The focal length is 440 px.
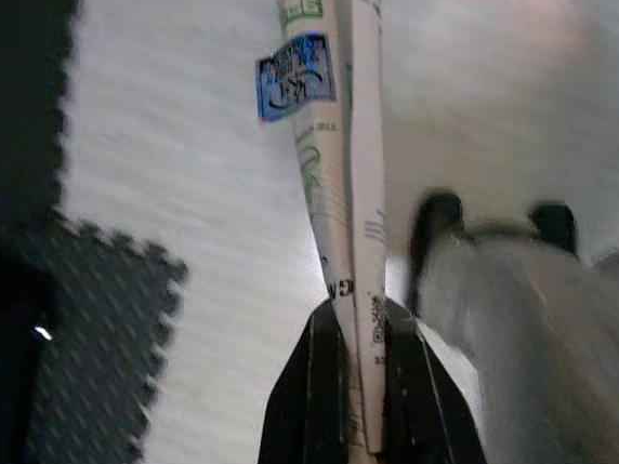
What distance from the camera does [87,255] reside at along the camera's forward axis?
2.374 feet

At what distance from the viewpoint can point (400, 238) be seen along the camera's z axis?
0.682 metres

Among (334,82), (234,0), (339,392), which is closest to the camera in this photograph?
(339,392)

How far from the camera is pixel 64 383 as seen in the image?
0.767m

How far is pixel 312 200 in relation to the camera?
0.305ft

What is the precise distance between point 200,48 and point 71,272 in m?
0.413

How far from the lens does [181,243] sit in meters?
0.716

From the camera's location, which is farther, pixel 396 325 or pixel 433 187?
pixel 433 187

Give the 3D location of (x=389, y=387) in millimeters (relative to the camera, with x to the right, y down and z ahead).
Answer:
(14, 28, 78)

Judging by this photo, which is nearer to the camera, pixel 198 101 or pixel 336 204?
pixel 336 204

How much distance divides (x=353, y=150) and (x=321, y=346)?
0.132ft

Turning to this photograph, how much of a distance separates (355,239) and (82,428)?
875 mm

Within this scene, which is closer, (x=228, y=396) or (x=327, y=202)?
(x=327, y=202)

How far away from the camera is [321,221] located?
90 mm

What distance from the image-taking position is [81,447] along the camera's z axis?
2.589 feet

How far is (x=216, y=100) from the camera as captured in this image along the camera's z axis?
674mm

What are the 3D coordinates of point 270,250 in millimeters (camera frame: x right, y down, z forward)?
(-62, 29, 704)

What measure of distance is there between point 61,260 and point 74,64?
0.309m

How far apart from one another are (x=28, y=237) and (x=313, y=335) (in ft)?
2.580

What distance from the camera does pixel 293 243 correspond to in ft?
2.295

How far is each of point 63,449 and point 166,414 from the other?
0.201 metres

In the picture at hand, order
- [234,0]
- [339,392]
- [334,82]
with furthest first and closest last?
[234,0] > [334,82] > [339,392]

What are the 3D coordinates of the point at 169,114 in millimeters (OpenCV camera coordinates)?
(-214, -181, 685)
